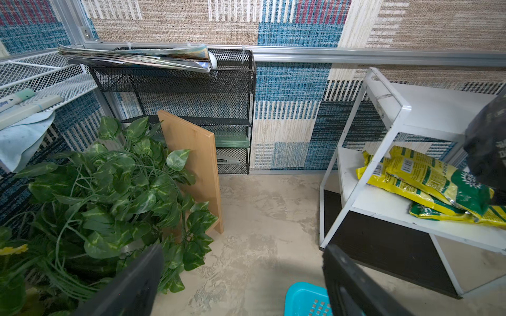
If the bag seen at (443, 181) were picked up and set down at the wooden stand seen at (185, 135), which way would it have moved across the image: left or right?
left
What horizontal direction, left or right, takes the wooden stand seen at (185, 135) to the basket seen at (306, 300) in this picture?
right
Would 34 centimeters of travel straight ahead put the fingertips further forward than the bag seen at (443, 181)? (yes/no)
yes
To be placed on the basket seen at (306, 300), does the bag seen at (443, 181) have to go down or up in the frame?
down
Vertical direction only, in the image: which way is the basket seen at (306, 300) from the wooden stand seen at (185, 135), up or down?
down
